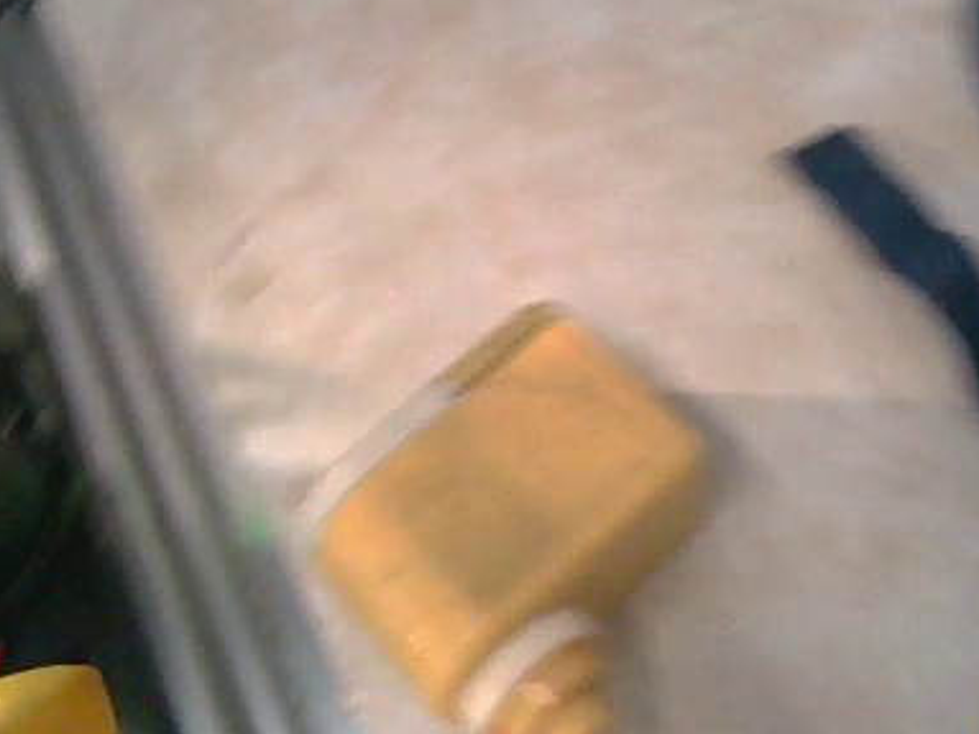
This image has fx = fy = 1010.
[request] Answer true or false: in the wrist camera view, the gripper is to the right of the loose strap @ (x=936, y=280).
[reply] False
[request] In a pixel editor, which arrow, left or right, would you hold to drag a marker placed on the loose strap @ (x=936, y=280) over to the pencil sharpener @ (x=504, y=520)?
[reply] Left
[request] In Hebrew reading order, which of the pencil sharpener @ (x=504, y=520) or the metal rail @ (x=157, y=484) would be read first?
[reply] The pencil sharpener
